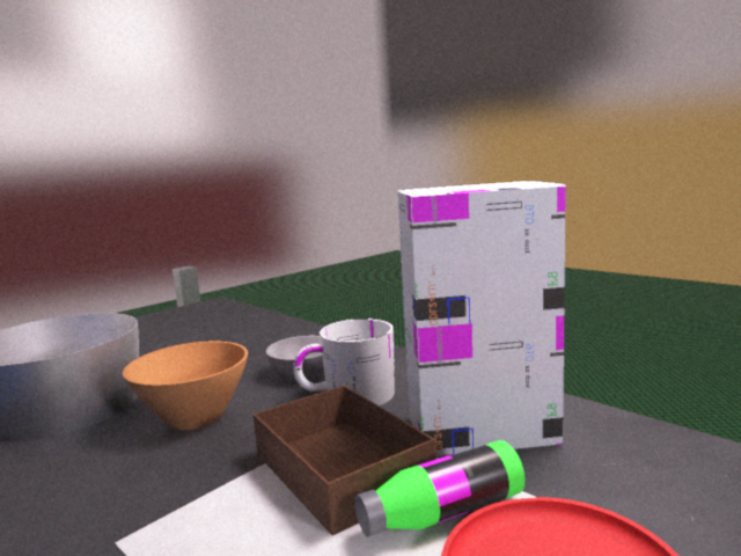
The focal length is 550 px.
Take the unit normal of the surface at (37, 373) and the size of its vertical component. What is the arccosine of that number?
85°.

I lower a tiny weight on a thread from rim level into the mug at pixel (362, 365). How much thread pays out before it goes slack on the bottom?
0.078m.

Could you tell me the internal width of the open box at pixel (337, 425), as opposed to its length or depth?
0.100m.

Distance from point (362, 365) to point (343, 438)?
0.089m.

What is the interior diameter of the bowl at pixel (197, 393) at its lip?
0.130m.

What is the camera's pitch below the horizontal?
12°.

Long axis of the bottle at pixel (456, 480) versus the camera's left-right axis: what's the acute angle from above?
24°.

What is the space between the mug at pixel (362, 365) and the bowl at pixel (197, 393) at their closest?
0.054m.

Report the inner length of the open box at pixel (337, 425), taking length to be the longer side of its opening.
0.148m.

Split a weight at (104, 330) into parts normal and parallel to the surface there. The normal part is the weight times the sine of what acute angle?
6°.

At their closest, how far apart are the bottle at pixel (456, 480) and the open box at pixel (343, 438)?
0.005m.

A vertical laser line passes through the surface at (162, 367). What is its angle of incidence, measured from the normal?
65°.

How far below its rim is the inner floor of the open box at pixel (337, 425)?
0.042m.

